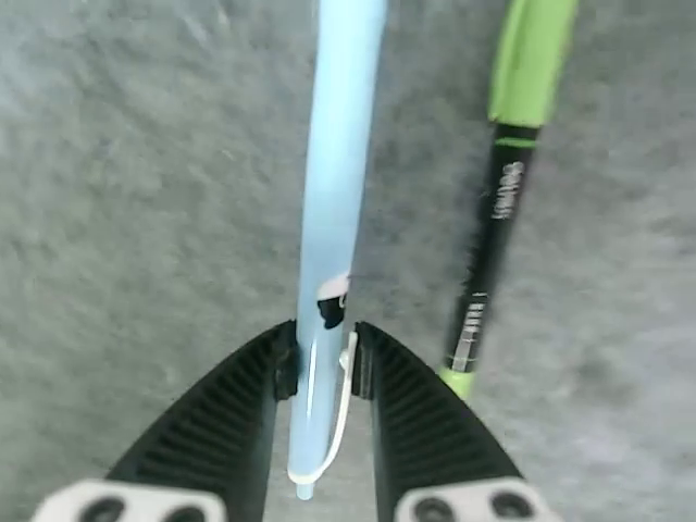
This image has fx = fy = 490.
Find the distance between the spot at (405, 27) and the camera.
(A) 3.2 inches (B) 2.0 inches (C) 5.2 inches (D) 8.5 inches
(C)
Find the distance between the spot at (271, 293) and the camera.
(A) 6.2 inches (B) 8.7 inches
(A)
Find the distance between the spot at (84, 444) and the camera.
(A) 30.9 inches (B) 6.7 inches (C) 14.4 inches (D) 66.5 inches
(B)
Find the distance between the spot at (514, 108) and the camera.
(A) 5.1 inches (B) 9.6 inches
(A)
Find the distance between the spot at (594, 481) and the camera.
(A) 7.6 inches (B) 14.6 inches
(A)
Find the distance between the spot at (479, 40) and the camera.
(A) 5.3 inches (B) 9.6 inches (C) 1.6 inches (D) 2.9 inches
(A)
